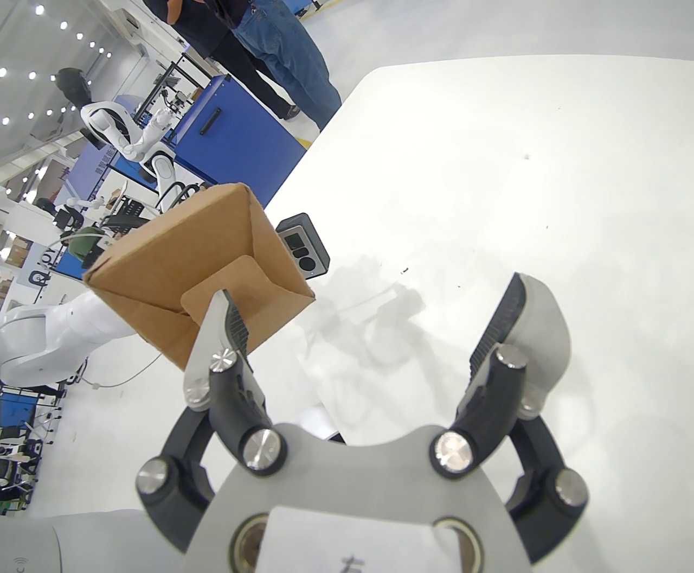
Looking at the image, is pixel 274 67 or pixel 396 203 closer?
pixel 396 203

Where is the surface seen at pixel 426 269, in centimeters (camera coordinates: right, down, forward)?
(9.5, -0.8, 33.8)

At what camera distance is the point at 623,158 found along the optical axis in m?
0.26

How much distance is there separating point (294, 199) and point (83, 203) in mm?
4569

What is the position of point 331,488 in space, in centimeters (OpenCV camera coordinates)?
(-0.4, 4.3, 5.1)

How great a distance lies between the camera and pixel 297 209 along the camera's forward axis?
57.8cm

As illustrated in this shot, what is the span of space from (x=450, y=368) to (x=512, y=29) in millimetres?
2093

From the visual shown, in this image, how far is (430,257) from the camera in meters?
0.34

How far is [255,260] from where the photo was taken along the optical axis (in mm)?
156

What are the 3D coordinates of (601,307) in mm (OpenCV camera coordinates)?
(219, 28, 225)

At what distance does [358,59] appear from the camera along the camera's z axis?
7.898 feet

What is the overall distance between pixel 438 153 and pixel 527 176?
0.466 feet

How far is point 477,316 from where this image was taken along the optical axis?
0.921 ft

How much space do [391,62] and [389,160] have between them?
2.15 m

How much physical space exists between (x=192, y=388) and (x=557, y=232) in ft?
1.10

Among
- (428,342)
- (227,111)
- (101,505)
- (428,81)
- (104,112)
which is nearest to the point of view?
(428,342)

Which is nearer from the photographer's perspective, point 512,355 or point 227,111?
point 512,355

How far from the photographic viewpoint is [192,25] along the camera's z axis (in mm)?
1728

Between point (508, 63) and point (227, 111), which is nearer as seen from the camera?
point (508, 63)

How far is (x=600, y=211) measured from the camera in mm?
255

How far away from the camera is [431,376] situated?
28.2cm

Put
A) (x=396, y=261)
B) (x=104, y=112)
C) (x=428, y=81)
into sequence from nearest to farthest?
(x=396, y=261), (x=428, y=81), (x=104, y=112)

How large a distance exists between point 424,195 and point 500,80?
225 mm
